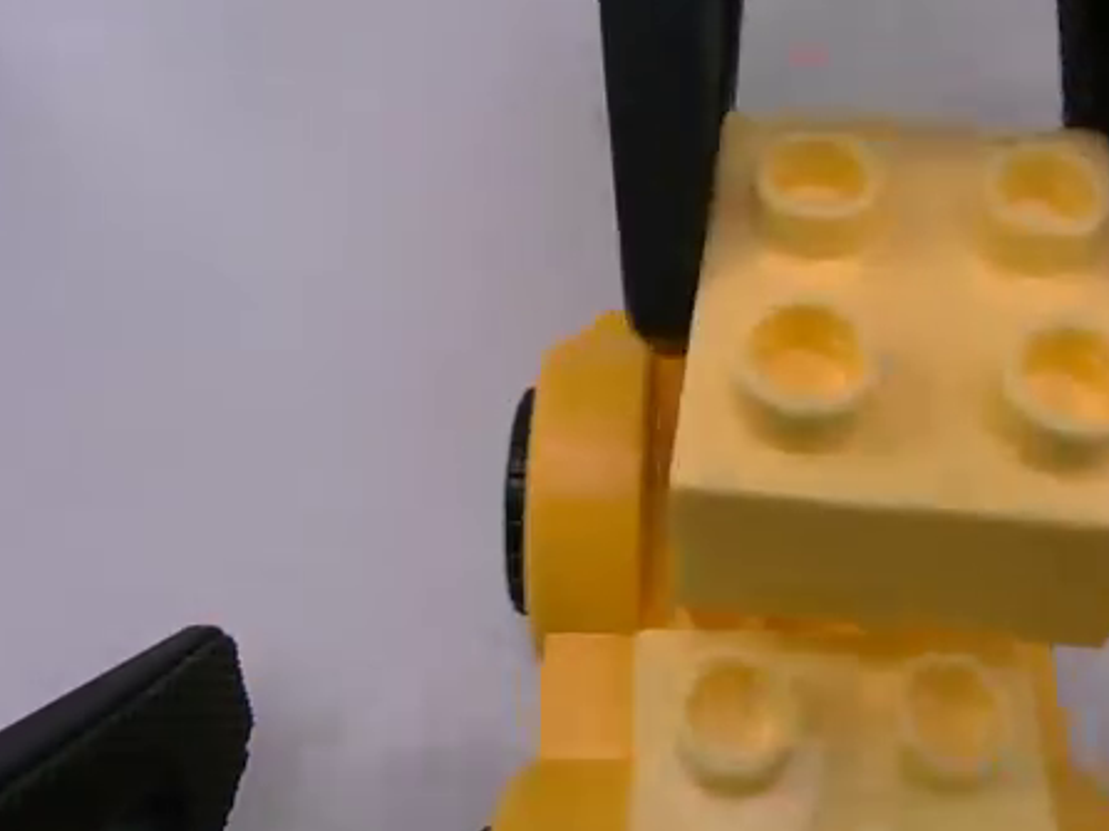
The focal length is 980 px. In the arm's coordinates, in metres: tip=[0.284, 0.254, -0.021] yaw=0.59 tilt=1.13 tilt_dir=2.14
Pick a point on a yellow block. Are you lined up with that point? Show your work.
Yellow block: pixel (929, 432)
Going straight down, the gripper lands at: (709, 678)
Offset right in the picture ≈ 0.013 m
Offset up in the picture ≈ 0.003 m
Picture right, in the arm's axes = (cos(yaw), sin(yaw)) = (cos(0.59), sin(0.59)) = (0.831, 0.556)
Picture up, in the arm's axes = (-sin(yaw), cos(yaw)) = (-0.556, 0.831)
Move = offset right × picture right + offset up × picture up = 0.013 × (0.831, 0.556) + 0.003 × (-0.556, 0.831) = (0.009, 0.010) m
Goal = tip + move = (0.284, 0.254) + (0.009, 0.010) = (0.293, 0.264) m
Distance to move = √(0.009² + 0.010²) = 0.013 m
Lined up (within 0.02 m)? 0.013 < 0.02, so yes
